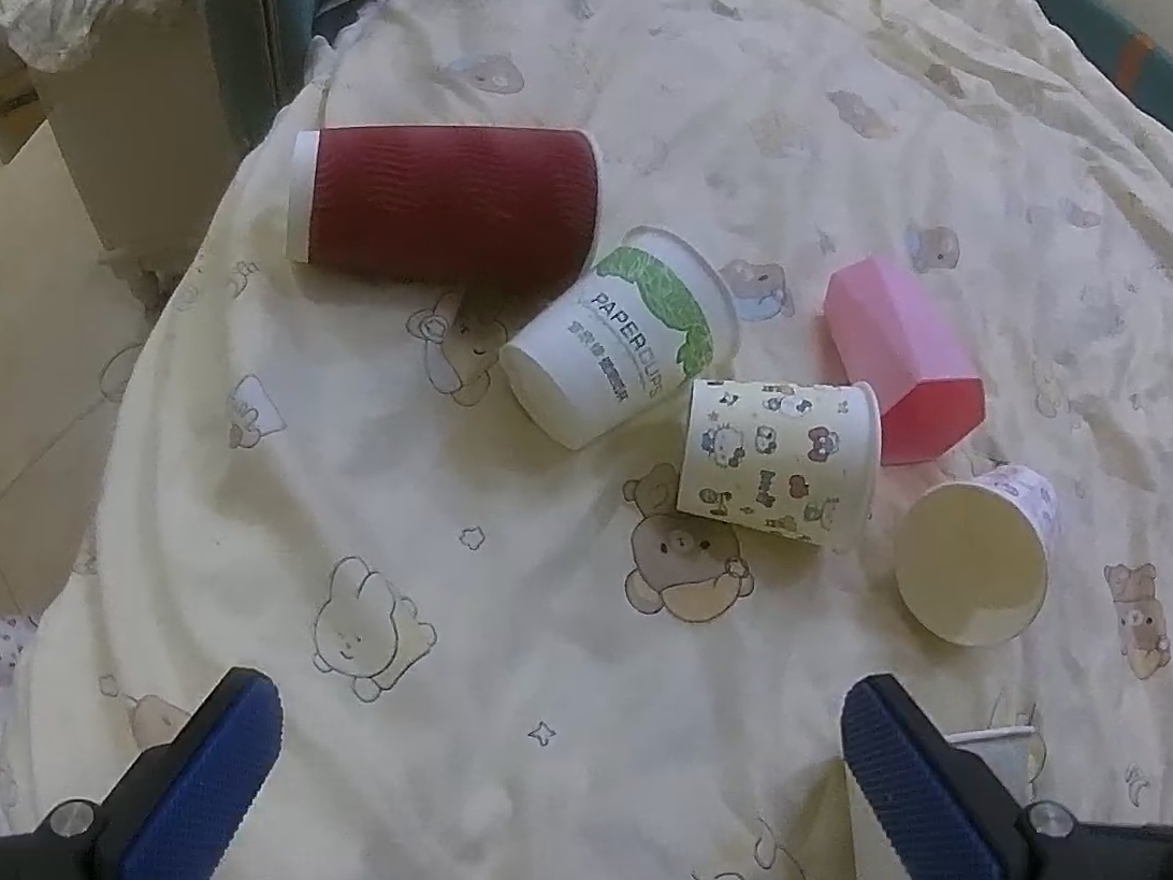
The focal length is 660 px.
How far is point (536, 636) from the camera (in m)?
0.234
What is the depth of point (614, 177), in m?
0.375
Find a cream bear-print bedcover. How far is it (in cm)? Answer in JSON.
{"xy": [540, 857], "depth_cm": 17.6}
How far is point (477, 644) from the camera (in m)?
0.228
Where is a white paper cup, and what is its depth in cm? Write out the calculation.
Position in the image: (648, 319)
Edges: (538, 425), (710, 268)
Apparent size = √((710 − 538)² + (425 − 268)²) = 233 px
Actual size ≈ 9.5 cm
Depth = focal length × actual size ÷ apparent size = 660 × 9.5 ÷ 233 = 26.9 cm
